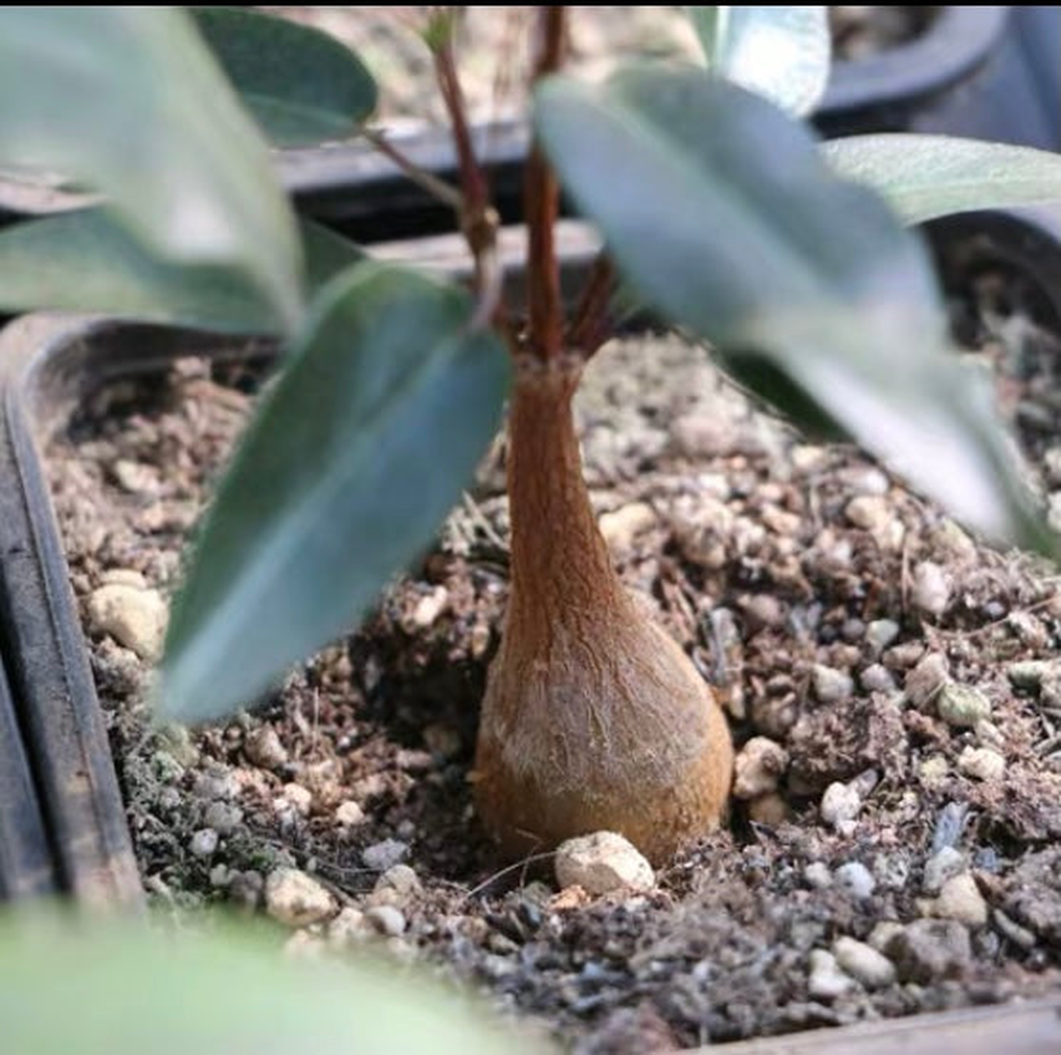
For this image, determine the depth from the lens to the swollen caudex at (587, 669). Roughly 26.8 cm from the viewpoint.
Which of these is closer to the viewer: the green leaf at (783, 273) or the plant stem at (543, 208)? Looks like the green leaf.
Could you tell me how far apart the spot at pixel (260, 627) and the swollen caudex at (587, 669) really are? Around 5.9 cm, point to point.
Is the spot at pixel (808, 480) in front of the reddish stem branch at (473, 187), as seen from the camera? No.
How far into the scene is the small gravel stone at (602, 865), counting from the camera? I'd say 26.7 cm.
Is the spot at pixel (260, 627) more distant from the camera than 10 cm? Yes.
